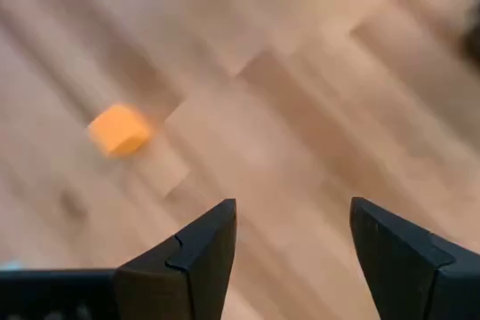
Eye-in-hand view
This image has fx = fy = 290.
| the small orange cube @ column 118, row 129 sideways distance from gripper | Left 0.13 meters |
| forward gripper travel left to the small orange cube @ column 118, row 129 | 0.13 meters |
